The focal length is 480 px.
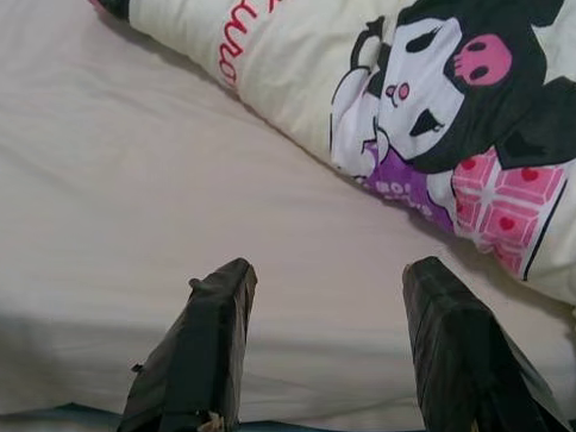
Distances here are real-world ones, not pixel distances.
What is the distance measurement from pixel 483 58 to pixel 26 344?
1.290 ft

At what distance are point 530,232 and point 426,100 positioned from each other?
0.353 ft

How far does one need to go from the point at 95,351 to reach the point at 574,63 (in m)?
0.392

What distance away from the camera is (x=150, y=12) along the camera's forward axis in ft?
1.454

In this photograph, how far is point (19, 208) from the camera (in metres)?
0.400

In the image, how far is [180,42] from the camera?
44.5cm

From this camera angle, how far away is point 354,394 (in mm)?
382

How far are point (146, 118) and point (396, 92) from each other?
234mm

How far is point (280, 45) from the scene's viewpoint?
0.392 metres

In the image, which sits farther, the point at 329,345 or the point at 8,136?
the point at 8,136

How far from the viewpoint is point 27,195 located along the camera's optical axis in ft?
1.335

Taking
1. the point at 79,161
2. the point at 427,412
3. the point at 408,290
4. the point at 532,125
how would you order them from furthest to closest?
the point at 79,161, the point at 532,125, the point at 408,290, the point at 427,412

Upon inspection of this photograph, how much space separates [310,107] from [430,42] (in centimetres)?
10.3

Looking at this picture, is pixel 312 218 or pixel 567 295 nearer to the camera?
pixel 567 295

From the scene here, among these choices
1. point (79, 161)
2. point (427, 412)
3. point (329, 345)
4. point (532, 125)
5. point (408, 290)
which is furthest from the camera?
point (79, 161)

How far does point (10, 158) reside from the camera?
0.429 m

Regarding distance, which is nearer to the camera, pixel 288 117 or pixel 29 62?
pixel 288 117

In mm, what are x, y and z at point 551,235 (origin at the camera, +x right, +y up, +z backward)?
(151, -11, -280)

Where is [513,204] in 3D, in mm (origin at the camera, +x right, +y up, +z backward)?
(133, 7, -288)

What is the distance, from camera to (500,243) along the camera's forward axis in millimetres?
302

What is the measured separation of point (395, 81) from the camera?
1.128ft

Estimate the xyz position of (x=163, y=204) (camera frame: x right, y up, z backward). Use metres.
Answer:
(-0.103, 0.010, -0.401)

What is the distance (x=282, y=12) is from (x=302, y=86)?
6.2 centimetres
